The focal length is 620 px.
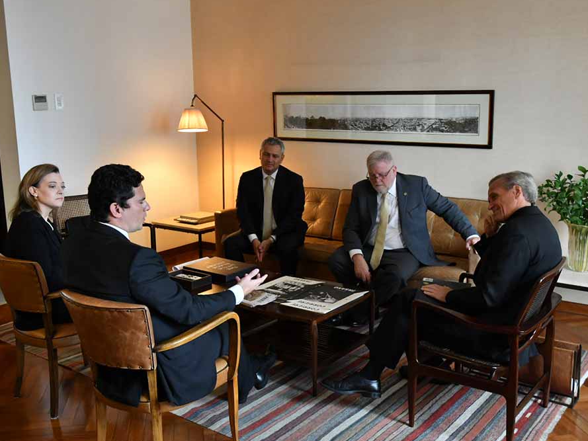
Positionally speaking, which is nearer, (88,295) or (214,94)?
(88,295)

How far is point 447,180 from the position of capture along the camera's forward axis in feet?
17.0

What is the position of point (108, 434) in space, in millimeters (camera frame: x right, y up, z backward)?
(-938, -1083, -3193)

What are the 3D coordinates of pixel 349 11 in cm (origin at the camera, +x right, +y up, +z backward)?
(49, 183, -544)

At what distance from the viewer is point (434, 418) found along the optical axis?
127 inches

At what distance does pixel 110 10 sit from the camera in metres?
5.79

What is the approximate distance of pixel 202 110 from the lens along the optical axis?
666 cm

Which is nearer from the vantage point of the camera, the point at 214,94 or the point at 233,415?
the point at 233,415

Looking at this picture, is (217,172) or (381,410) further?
(217,172)

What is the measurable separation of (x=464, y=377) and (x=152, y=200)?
13.9 feet

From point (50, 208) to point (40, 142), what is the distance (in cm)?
190

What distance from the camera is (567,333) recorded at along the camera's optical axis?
4362 millimetres

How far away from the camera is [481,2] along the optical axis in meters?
4.77

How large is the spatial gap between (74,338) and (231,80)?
12.0 ft

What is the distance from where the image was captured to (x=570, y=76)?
4.49m

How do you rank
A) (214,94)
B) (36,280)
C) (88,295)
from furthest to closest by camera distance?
(214,94) > (36,280) > (88,295)

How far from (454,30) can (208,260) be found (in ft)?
8.70

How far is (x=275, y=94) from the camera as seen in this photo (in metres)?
6.04

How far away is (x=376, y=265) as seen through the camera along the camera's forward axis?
14.6ft

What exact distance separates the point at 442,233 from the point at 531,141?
97cm

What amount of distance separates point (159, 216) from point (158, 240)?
26 cm

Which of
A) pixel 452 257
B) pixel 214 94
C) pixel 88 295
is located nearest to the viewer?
pixel 88 295

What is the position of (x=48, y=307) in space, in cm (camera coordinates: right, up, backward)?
(-127, -45, -326)
